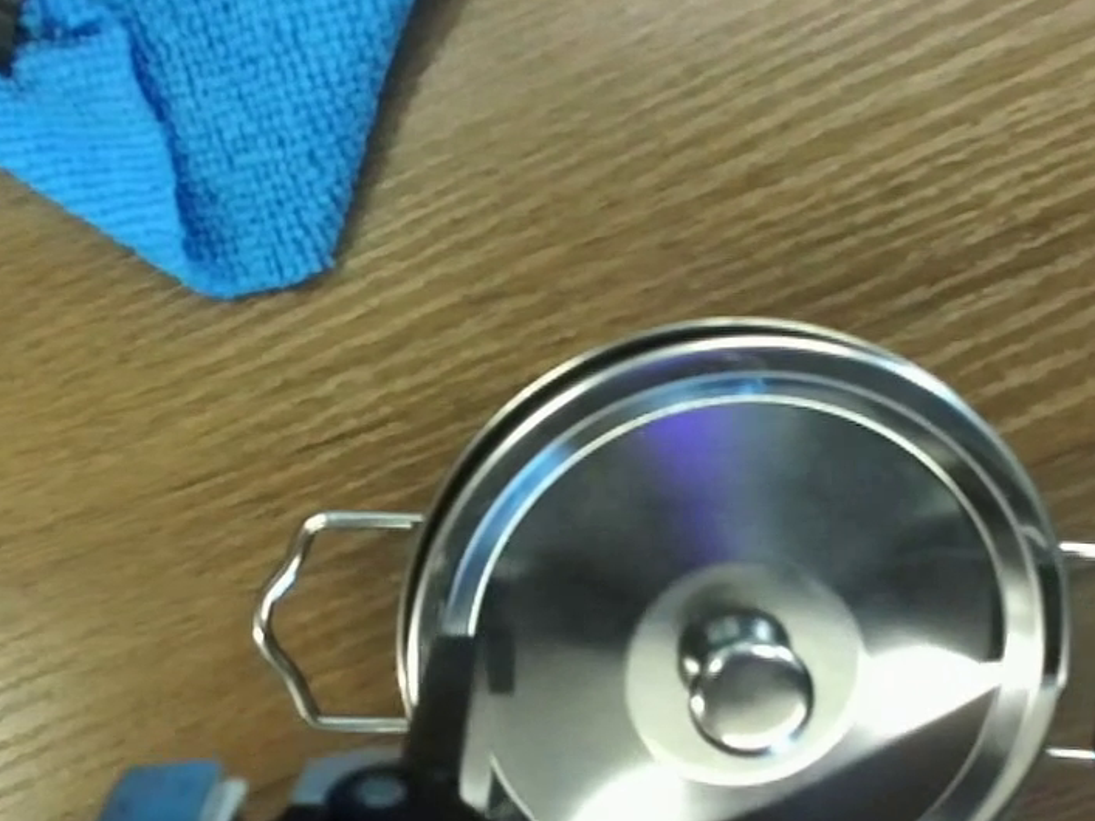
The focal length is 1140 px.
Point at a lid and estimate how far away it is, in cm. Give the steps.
Location: (742, 564)
Edges: (462, 464), (1034, 760)
Span in pixels = √((1034 - 462)² + (760 - 464)²) = 644 px
Actual span ≈ 10.0 cm
Distance = focal length · actual span / span in pixels = 1140 · 10.0 / 644 = 17.7 cm
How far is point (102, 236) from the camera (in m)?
0.184
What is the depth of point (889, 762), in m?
0.179
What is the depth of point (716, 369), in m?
0.163
